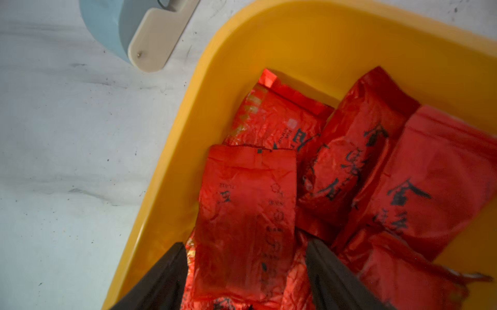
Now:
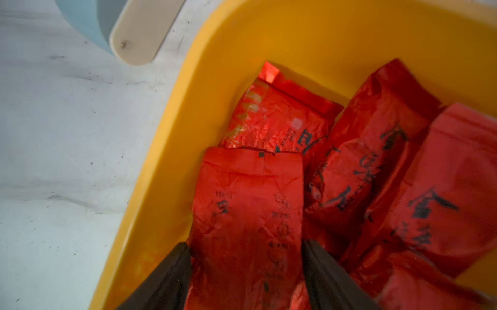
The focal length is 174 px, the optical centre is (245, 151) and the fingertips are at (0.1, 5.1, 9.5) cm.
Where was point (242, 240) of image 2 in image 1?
[243, 225]
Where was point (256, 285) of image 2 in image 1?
[255, 265]
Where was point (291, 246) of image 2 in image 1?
[285, 230]
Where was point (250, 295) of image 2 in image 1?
[251, 274]
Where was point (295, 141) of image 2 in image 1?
[290, 139]
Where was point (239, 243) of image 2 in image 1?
[240, 228]
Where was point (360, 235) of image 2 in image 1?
[348, 222]
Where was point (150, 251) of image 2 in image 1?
[159, 238]
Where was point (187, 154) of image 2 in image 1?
[195, 150]
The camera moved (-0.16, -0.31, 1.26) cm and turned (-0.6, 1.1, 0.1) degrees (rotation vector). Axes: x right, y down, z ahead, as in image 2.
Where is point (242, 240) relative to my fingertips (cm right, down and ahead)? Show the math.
Match in image 1: (243, 225)
Lens distortion: small
Corrected for the turn = (243, 225) rotated by (0.6, -1.1, -0.1) degrees = (240, 223)
Disparity in y = 223 - 240 = -17 px
Pixels from centre = 223 - 151 = 72 px
Depth = (focal length * move down - pixels from centre * move ahead) / disparity = (174 * (-0.31) - 72 * 1.26) / (-17) = (-53.94 - 90.72) / (-17) = -144.66 / (-17) = 8.5 cm
Right of the camera: about -0.2 cm
Down from the camera: about 4.1 cm
From the fingertips = (right, down, depth) - fingertips = (-0.2, 4.1, 8.5) - (0.1, 5.1, 9.5) = (-0.3, -1.0, -1.0) cm
Is that point where the fingertips would close? maybe
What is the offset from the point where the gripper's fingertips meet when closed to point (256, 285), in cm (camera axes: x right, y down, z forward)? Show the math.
Match in image 1: (255, 265)
Lens distortion: small
Corrected for the turn = (255, 265) rotated by (0.6, -1.1, -0.1) degrees = (252, 262)
Disparity in y = 262 - 285 = -23 px
Pixels from centre = 262 - 151 = 111 px
Depth = (focal length * move down - pixels from centre * move ahead) / disparity = (174 * (-0.31) - 111 * 1.26) / (-23) = (-53.94 - 139.86) / (-23) = -193.8 / (-23) = 8.4 cm
Right of the camera: about 0.5 cm
Down from the camera: about 6.1 cm
From the fingertips = (right, down, depth) - fingertips = (0.5, 6.1, 8.4) - (0.1, 5.1, 9.5) = (0.4, 1.0, -1.1) cm
Is that point where the fingertips would close? yes
